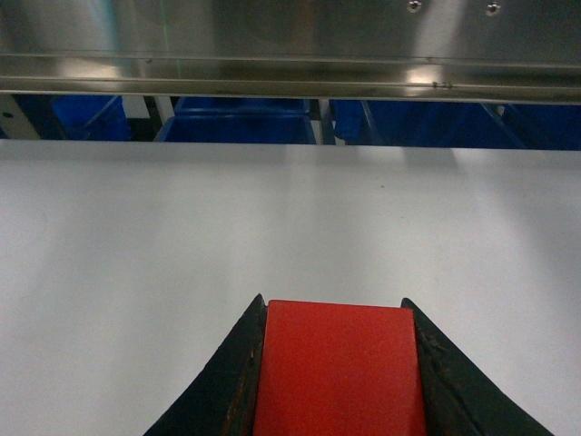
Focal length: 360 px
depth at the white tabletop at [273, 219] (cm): 35
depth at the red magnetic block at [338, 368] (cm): 8
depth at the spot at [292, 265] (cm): 32
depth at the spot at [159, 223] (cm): 35
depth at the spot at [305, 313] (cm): 8
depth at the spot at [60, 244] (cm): 33
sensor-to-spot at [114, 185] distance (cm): 38
